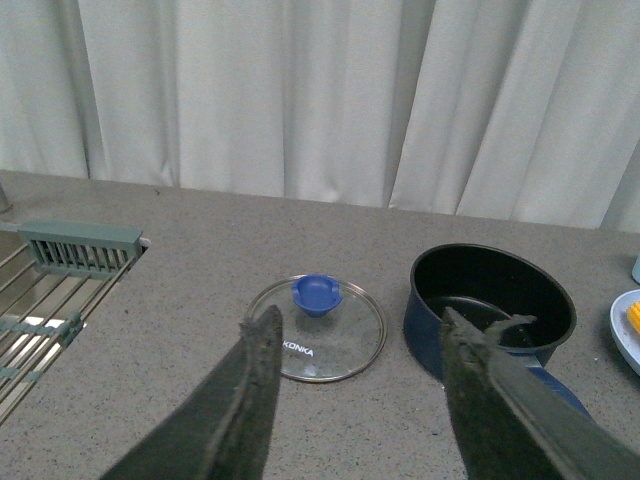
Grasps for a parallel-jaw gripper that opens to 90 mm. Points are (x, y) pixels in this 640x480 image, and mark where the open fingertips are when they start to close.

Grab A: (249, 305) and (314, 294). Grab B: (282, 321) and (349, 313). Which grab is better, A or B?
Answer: B

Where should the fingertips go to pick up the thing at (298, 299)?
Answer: [[283, 312], [347, 310]]

